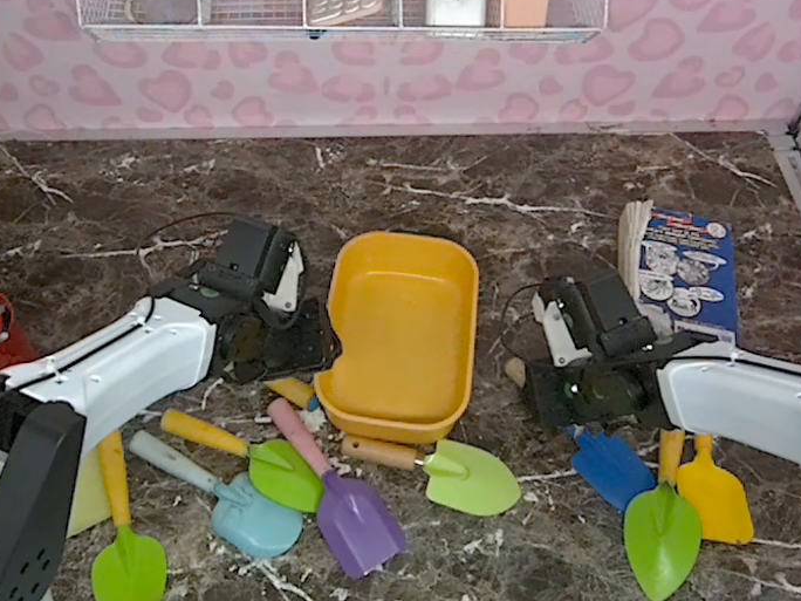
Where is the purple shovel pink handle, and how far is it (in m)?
(362, 531), 0.868 m
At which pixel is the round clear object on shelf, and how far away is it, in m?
(157, 1), 0.948 m
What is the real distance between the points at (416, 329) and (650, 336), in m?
0.324
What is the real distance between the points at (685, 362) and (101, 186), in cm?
79.3
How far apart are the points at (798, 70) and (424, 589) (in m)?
0.860
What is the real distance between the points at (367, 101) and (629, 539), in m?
0.656
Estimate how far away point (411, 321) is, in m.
1.037
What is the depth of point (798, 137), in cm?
124.9
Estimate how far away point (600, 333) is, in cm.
76.5
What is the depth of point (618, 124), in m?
1.270
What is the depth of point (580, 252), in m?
1.102
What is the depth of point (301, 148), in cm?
122.6
